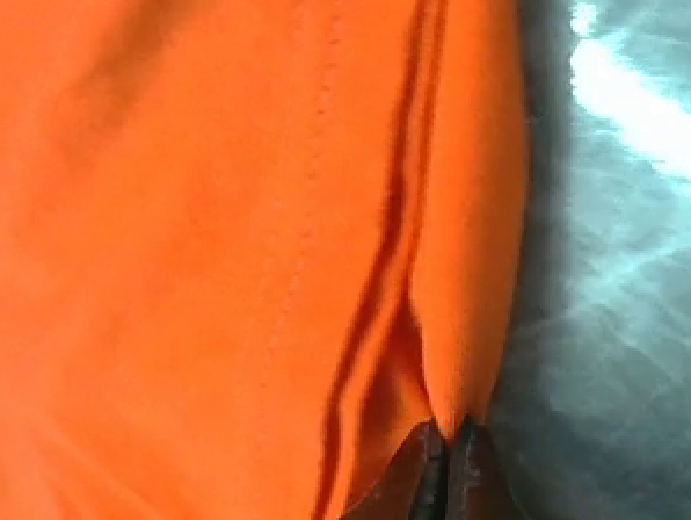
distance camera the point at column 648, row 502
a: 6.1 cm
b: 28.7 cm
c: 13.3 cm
c
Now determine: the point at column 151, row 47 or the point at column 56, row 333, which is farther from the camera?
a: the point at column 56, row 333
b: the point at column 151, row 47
a
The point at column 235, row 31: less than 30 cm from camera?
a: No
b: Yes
b
